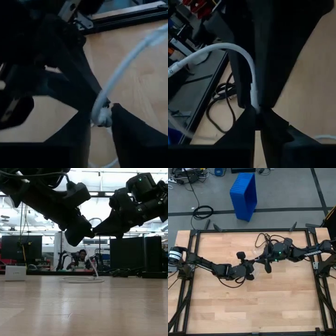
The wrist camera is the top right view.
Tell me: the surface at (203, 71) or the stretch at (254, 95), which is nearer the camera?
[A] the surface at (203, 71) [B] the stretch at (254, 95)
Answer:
[B] the stretch at (254, 95)
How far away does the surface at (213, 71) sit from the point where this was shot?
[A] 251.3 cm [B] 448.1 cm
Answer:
[A] 251.3 cm
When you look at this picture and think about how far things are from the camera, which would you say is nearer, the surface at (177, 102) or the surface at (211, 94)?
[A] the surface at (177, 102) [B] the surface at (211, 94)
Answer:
[B] the surface at (211, 94)
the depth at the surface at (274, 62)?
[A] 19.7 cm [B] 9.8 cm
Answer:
[B] 9.8 cm
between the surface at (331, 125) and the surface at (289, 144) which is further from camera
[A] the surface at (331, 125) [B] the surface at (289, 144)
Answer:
[A] the surface at (331, 125)
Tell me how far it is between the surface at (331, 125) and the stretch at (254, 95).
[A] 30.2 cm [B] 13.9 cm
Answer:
[B] 13.9 cm
